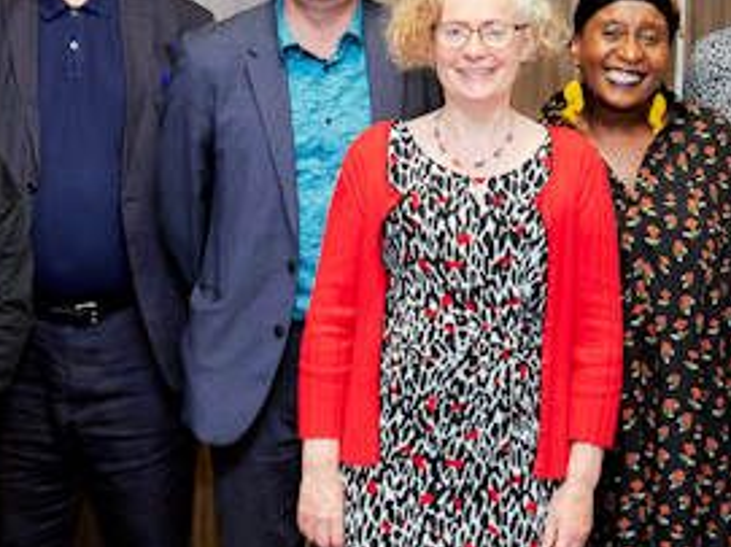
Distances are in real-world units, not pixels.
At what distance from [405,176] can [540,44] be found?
31 centimetres

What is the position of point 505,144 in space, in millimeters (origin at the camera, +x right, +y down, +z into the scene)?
(216, -200, 2672)

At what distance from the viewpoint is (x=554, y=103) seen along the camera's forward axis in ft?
9.94

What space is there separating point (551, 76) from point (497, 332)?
72.4 inches

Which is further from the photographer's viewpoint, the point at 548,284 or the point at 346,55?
the point at 346,55

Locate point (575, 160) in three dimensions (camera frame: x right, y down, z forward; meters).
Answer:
(0.32, -0.17, 2.67)

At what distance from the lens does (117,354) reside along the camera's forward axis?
10.7ft

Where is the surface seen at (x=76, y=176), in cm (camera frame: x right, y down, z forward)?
(-55, -18, 322)

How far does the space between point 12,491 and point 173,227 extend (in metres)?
0.64

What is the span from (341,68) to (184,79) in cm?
29

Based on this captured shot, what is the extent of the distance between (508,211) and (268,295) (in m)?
0.61

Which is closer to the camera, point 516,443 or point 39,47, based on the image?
point 516,443

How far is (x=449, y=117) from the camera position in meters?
2.70

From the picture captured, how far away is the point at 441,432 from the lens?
2.59 metres

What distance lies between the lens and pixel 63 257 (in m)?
3.22

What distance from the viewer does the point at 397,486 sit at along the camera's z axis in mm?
2600

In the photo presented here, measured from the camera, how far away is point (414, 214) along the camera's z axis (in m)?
2.60

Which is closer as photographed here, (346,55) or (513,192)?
(513,192)

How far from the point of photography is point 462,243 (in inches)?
102

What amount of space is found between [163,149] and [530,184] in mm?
833

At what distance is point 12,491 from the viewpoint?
11.0ft
